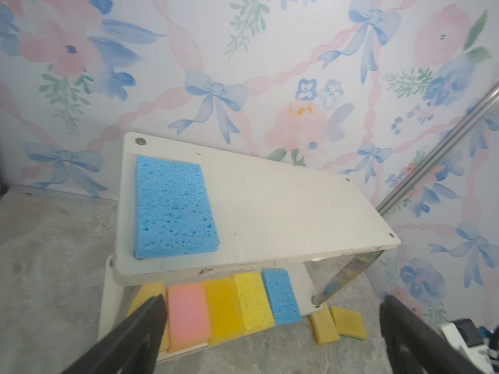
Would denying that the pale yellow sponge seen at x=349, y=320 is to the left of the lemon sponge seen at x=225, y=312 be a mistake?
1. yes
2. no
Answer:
2
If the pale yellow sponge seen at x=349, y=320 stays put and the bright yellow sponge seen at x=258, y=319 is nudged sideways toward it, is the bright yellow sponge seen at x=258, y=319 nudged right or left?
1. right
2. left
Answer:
1
